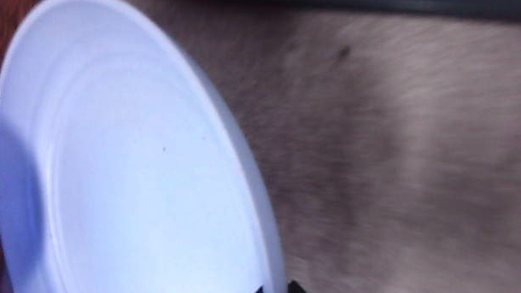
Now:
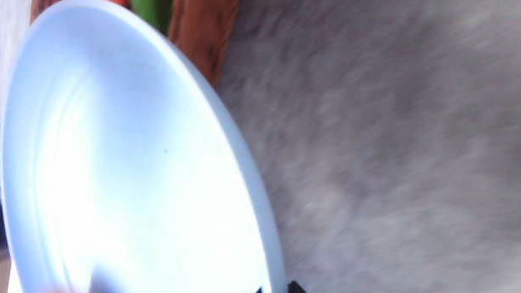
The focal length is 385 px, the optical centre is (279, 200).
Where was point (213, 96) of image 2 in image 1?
moved
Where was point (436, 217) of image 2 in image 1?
out of view
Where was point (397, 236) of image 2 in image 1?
out of view
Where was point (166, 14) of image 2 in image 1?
out of view
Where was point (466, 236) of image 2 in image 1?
out of view
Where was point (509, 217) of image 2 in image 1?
out of view
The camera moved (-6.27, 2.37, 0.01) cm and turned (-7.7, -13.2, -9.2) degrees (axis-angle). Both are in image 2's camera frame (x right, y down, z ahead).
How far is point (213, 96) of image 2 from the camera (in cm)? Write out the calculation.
Match in image 1: it moved, so can't triangulate
Depth ≈ 9.9 cm
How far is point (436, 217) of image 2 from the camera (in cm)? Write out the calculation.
Match in image 1: out of view, so can't triangulate
Depth ≈ 18.7 cm
